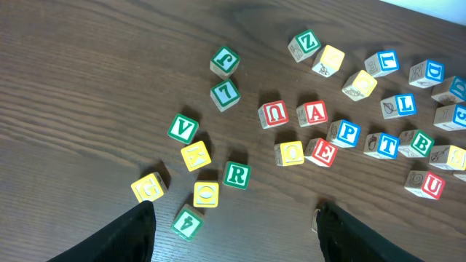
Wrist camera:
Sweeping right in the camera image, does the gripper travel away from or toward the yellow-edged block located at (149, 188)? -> away from
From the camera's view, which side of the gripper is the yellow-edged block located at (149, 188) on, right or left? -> left
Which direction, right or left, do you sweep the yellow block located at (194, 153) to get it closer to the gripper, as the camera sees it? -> right
